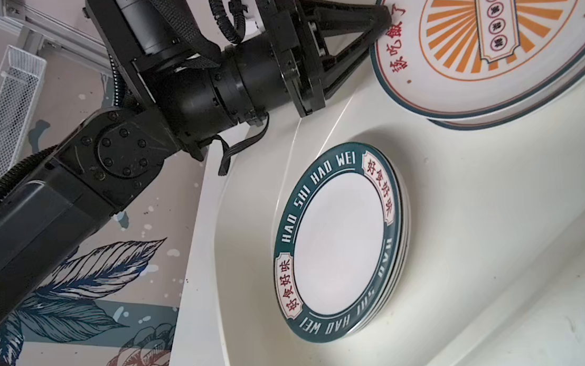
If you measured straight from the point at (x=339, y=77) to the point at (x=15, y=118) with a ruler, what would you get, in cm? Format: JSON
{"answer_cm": 63.4}
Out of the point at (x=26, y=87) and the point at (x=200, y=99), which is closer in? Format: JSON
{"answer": "point at (x=200, y=99)"}
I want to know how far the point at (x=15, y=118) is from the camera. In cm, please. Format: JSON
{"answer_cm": 68.8}
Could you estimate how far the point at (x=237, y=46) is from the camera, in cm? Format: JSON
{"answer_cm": 32.1}
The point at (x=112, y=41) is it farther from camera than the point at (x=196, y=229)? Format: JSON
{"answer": false}
